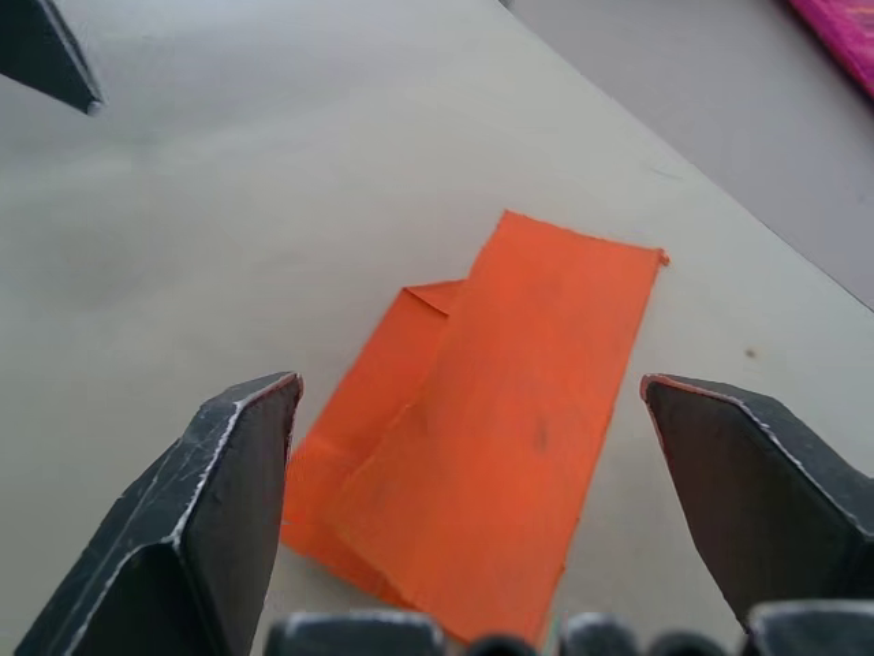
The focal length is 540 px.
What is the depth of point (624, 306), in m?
0.167
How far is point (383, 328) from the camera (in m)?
0.155
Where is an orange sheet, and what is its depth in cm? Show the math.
Position in the image: (496, 375)
Edge pixels: (347, 375), (596, 456)
Size in the image = √((596 − 347)² + (456 − 375)²) = 262 px
Real size ≈ 6.6 cm
Depth = focal length × real size / size in the image = 540 × 6.6 / 262 = 13.6 cm
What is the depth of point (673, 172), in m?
0.231
